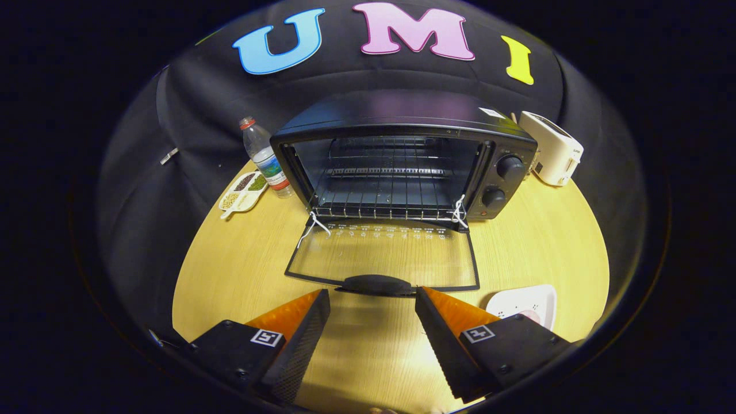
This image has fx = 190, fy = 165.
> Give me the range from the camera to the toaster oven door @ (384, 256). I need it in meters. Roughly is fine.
0.29 m
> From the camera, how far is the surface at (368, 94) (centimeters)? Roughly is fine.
29 cm
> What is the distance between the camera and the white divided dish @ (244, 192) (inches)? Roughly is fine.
16 in
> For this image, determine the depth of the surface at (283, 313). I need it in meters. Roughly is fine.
0.10 m
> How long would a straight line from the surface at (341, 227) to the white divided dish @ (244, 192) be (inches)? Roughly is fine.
12 in
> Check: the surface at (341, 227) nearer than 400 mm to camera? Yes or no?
Yes
